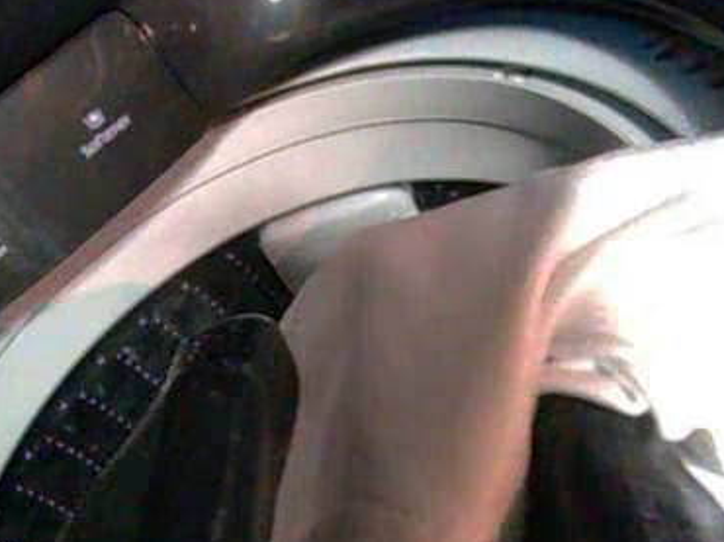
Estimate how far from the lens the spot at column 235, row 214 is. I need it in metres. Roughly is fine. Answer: Approximately 0.44 metres.
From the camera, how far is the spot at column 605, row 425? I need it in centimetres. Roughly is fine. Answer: Approximately 7 centimetres.
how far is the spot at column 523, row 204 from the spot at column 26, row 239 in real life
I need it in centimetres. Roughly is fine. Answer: Approximately 31 centimetres.
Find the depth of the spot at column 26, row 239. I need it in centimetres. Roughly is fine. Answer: Approximately 35 centimetres.
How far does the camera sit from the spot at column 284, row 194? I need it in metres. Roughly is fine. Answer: Approximately 0.45 metres.
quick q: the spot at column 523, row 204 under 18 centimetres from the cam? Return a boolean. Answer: True
